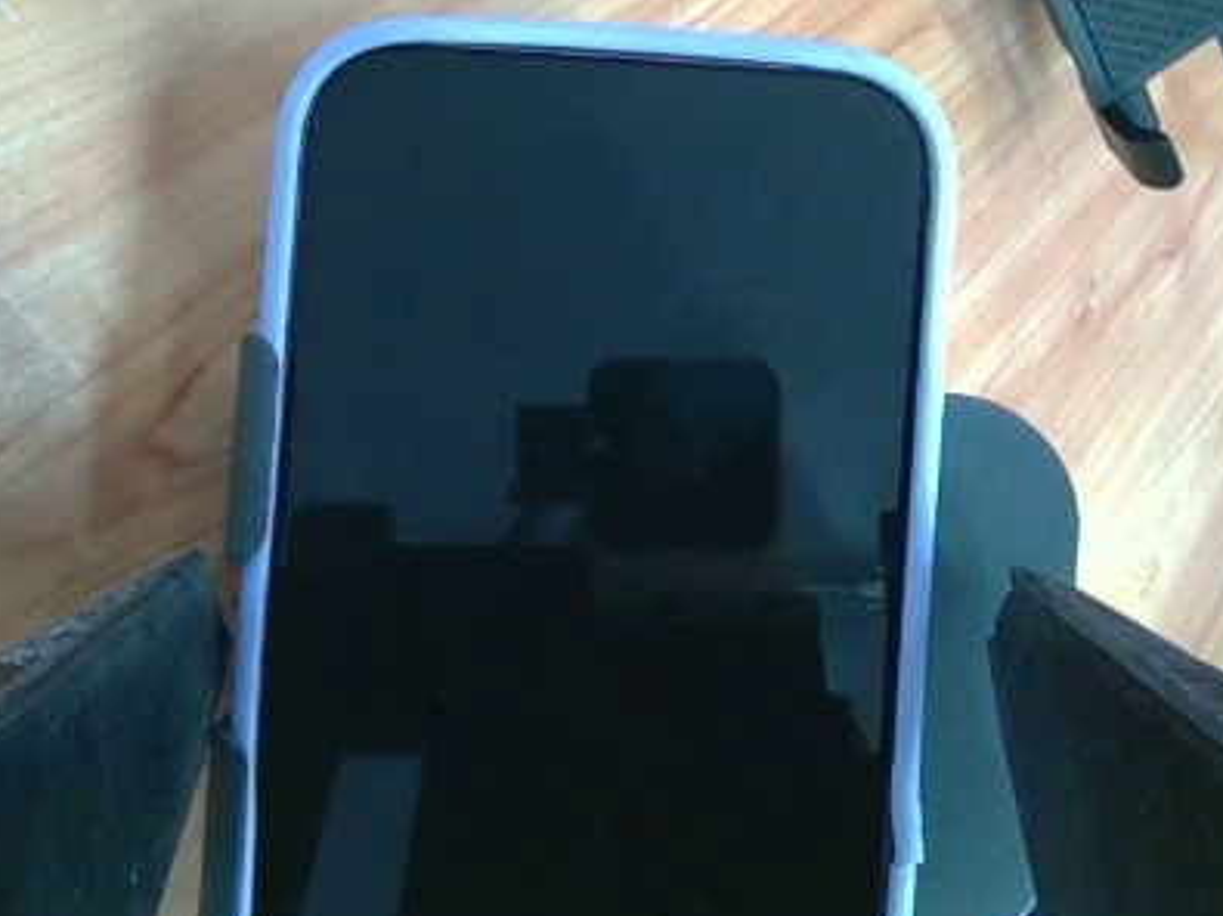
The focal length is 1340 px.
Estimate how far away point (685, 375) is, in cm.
14.0
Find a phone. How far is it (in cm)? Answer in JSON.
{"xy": [589, 580], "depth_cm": 14.0}
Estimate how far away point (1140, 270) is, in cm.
35.7
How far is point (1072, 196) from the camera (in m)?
0.325
